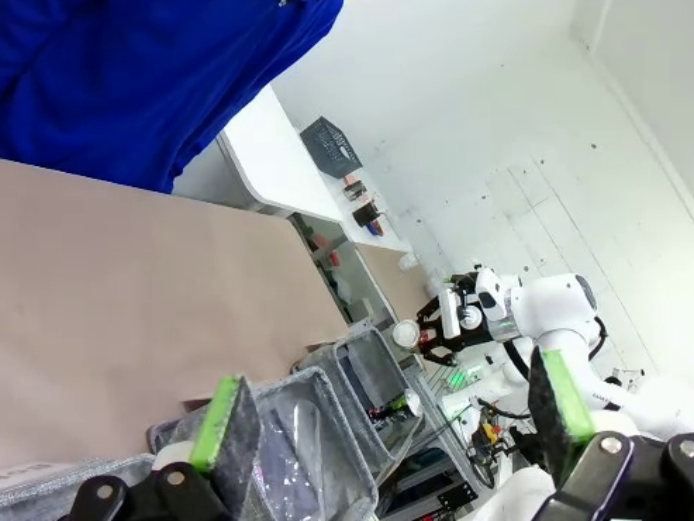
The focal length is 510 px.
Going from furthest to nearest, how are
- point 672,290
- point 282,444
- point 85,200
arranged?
point 672,290 → point 282,444 → point 85,200

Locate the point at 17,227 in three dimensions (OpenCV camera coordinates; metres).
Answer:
(-0.362, -0.032, 0.480)

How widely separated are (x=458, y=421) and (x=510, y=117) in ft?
7.367

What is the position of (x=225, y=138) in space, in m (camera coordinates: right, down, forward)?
(-0.296, -0.292, 1.193)

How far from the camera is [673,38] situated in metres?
1.978

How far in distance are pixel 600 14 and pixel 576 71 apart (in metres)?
0.646

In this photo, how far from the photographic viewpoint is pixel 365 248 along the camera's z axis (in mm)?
2310

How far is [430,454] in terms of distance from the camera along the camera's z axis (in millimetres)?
2328

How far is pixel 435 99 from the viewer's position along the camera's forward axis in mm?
3467

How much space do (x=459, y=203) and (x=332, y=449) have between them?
305.8 cm

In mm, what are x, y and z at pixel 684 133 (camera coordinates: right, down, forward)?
(1972, -735, 2471)

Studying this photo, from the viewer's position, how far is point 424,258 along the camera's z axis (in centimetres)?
372.2

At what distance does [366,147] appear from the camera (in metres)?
3.817

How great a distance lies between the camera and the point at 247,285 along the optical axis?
88.2cm

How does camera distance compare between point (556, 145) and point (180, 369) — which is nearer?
point (180, 369)

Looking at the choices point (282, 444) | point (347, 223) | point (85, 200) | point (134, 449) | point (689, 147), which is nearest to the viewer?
point (134, 449)

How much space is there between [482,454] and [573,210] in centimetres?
191.1

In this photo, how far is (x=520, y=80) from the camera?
332.9 centimetres

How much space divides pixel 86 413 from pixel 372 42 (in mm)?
2652

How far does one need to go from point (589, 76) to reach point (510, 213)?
1.136 m

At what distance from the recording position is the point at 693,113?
2231 millimetres

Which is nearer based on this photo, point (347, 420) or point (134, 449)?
point (134, 449)
